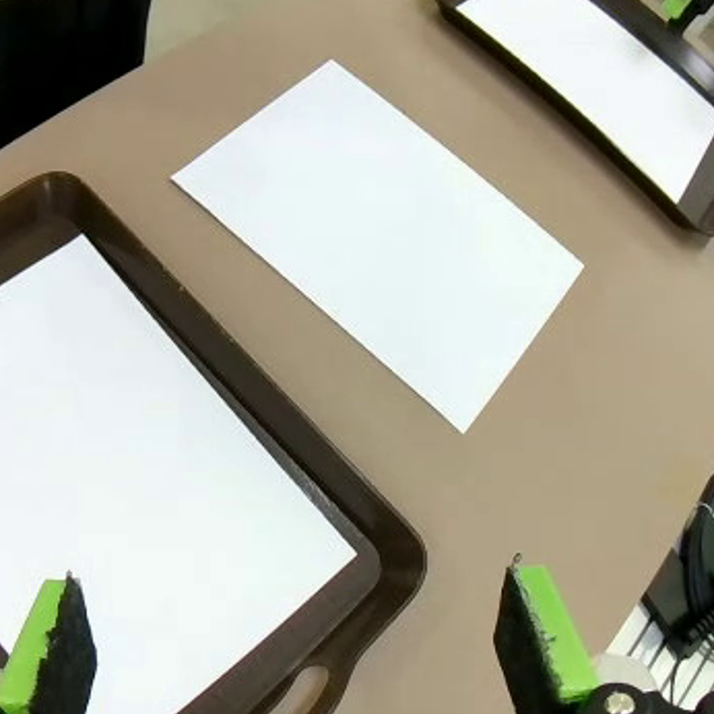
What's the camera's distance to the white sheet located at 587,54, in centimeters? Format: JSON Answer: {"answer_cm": 73.3}
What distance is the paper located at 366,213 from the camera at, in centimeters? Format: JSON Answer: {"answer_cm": 58.8}
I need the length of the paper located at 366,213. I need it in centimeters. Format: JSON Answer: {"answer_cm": 29.2}
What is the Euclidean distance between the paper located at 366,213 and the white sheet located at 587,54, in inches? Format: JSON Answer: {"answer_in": 15.0}
